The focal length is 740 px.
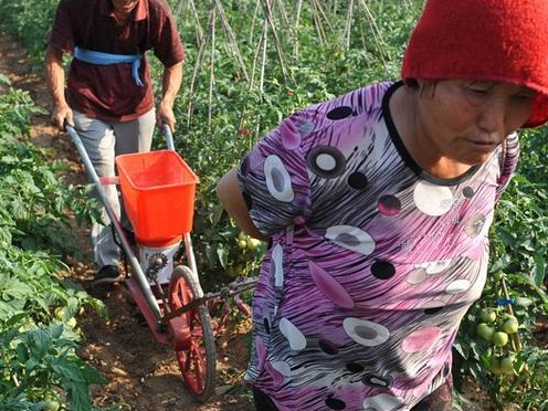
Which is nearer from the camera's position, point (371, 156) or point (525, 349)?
point (371, 156)

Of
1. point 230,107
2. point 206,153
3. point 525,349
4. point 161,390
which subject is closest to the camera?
point 525,349

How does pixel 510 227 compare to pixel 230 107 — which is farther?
pixel 230 107

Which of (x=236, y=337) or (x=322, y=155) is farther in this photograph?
(x=236, y=337)

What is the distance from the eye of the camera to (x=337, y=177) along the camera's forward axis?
1349mm

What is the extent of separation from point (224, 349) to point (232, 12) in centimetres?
608

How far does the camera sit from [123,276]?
3.57 meters

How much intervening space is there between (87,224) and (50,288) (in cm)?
215

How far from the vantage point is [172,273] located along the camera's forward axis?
299 cm

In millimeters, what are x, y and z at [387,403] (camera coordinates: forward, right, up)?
(1580, 240, -416)

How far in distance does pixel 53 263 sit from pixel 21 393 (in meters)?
1.12

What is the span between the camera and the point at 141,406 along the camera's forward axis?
2.98m

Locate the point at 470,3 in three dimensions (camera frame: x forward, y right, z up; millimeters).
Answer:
(1141, 311, 320)

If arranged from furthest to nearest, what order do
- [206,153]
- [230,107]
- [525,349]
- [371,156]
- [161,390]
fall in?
[230,107] > [206,153] > [161,390] > [525,349] > [371,156]

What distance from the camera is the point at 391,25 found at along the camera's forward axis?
7186 mm

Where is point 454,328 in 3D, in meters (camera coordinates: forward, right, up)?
(1.63, 0.40, -0.27)

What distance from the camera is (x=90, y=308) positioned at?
3647 mm

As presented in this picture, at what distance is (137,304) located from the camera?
11.4ft

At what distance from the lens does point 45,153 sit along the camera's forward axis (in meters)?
3.98

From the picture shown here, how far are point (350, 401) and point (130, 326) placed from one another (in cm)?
211

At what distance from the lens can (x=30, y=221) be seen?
356cm

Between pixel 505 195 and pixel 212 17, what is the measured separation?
246 centimetres

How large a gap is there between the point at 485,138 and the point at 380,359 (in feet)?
1.76
